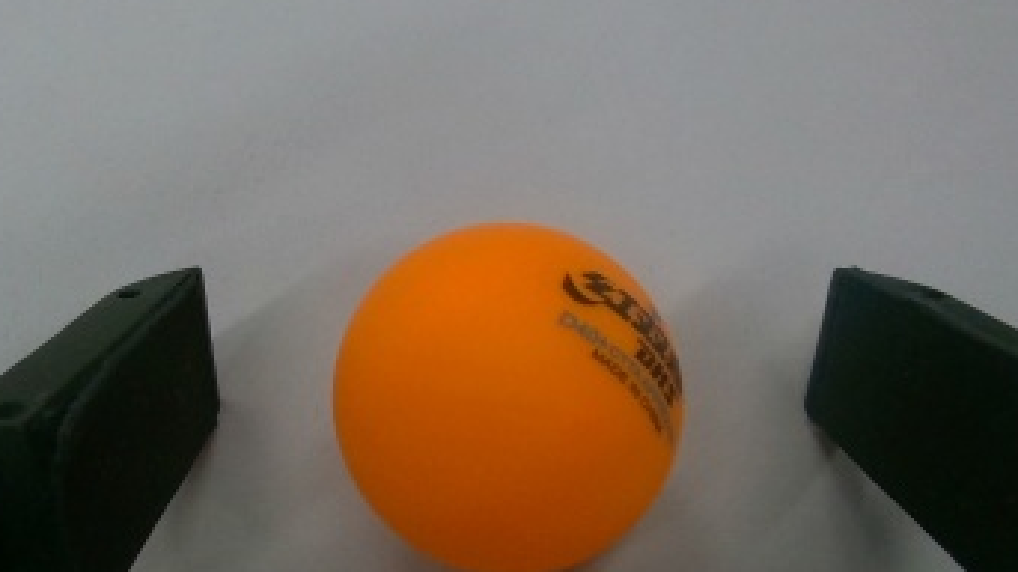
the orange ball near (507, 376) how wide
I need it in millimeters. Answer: I'd put it at 37 millimeters.
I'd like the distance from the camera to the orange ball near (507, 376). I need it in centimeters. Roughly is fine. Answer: Around 6 centimeters.
